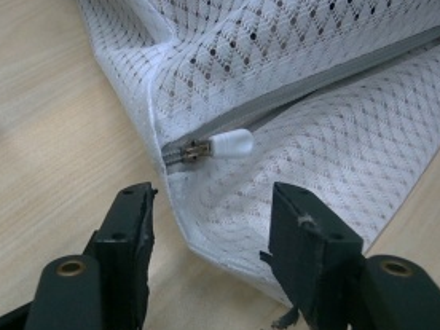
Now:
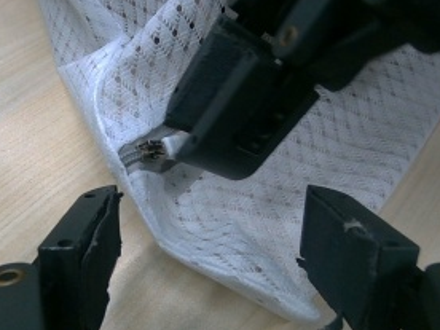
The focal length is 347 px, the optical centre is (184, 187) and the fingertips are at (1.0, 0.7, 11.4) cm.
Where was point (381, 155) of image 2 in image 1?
[386, 169]
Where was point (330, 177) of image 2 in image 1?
[340, 187]
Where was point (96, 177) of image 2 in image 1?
[124, 179]
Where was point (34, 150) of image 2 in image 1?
[65, 152]
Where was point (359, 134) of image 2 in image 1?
[367, 148]
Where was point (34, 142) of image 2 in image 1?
[64, 145]
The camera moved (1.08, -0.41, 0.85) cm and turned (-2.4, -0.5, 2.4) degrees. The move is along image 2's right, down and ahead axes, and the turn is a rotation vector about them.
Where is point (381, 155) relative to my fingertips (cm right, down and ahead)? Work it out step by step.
Match in image 1: (386, 169)
Lens distortion: small
Corrected for the turn = (386, 169) rotated by (2.4, 0.5, -2.4) degrees = (390, 146)
Disparity in x = 390 - 381 = 9 px, too small to triangulate
Depth: about 14.4 cm
Right of the camera = (x - centre x) * depth / focal length = (381 - 184) * 14.4 / 347 = 8.2 cm
Down from the camera = (y - centre y) * depth / focal length = (155 - 187) * 14.4 / 347 = -1.3 cm
From the fingertips = (right, down, depth) - fingertips = (8.2, -1.3, 14.4) - (1.0, 0.7, 11.4) = (7.2, -2.0, 3.0) cm
Would the fingertips close on that exact spot? no
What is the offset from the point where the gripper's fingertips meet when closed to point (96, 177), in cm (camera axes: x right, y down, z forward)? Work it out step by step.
Match in image 1: (124, 179)
Lens distortion: small
Corrected for the turn = (124, 179) rotated by (2.4, 0.5, -2.4) degrees = (126, 167)
Disparity in x = 126 - 96 = 30 px
Pixels from centre = 126 - 184 = -58 px
Depth = (focal length * move right - pixels from centre * move ahead) / disparity = (347 * 1.08 - (-58) * 0.85) / 30 = (374.76 - (-49.3)) / 30 = 424.06 / 30 = 14.1 cm
Right of the camera = (x - centre x) * depth / focal length = (96 - 184) * 14.1 / 347 = -3.6 cm
Down from the camera = (y - centre y) * depth / focal length = (177 - 187) * 14.1 / 347 = -0.4 cm
From the fingertips = (right, down, depth) - fingertips = (-3.6, -0.4, 14.1) - (1.0, 0.7, 11.4) = (-4.6, -1.1, 2.7) cm
Would the fingertips close on that exact spot? no
